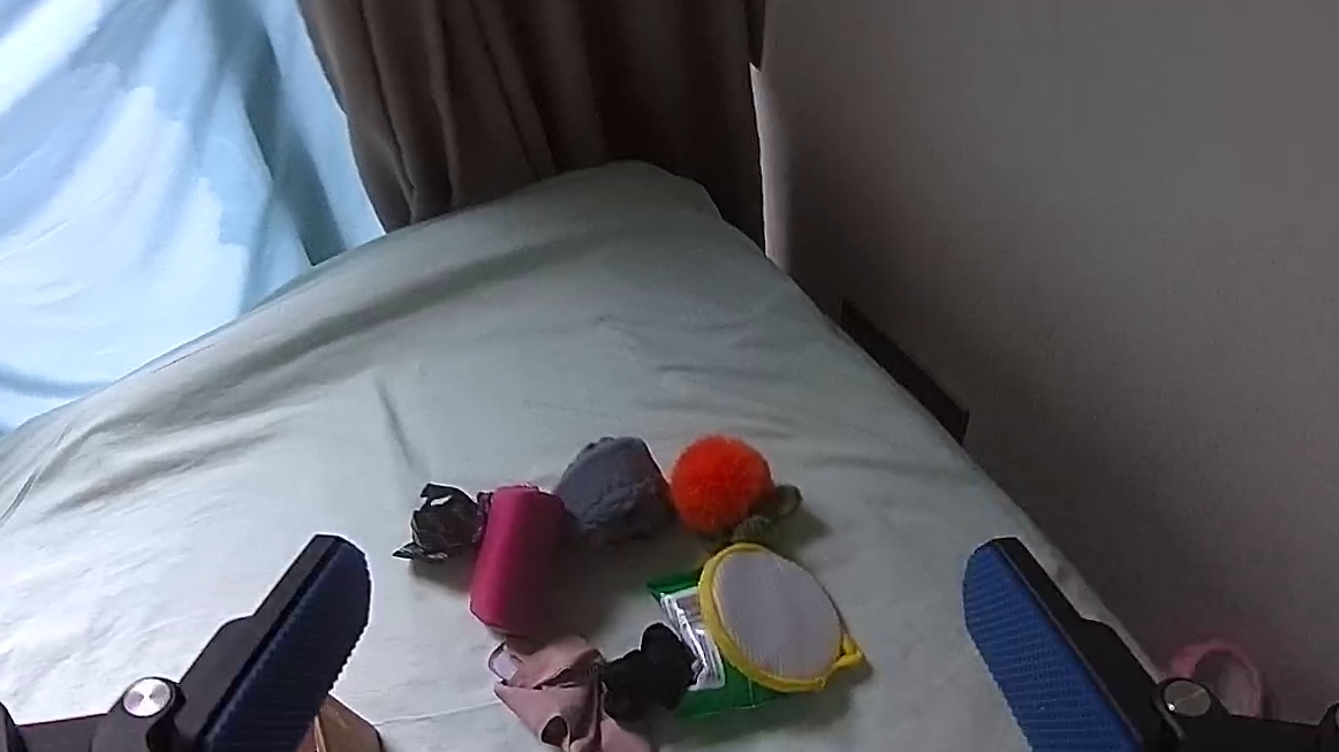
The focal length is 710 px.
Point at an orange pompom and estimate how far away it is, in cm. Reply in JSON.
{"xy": [720, 480], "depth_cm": 47.1}
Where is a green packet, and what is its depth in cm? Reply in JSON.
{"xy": [720, 688], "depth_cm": 38.7}
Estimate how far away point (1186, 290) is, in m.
0.418
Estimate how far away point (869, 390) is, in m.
0.576
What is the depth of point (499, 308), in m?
0.706
